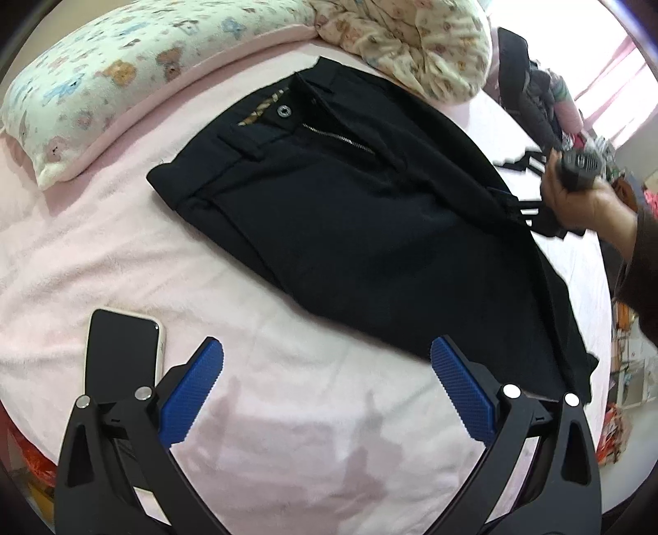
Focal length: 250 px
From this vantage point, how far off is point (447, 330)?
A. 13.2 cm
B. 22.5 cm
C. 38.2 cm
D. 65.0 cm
B. 22.5 cm
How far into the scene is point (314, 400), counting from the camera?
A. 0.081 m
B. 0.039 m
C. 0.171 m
C. 0.171 m
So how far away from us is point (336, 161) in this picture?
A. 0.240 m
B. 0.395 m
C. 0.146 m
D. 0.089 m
A. 0.240 m
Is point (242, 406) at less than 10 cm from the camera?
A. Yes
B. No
B. No
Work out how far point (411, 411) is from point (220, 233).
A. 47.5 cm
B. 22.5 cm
B. 22.5 cm
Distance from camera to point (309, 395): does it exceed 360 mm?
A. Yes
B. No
B. No
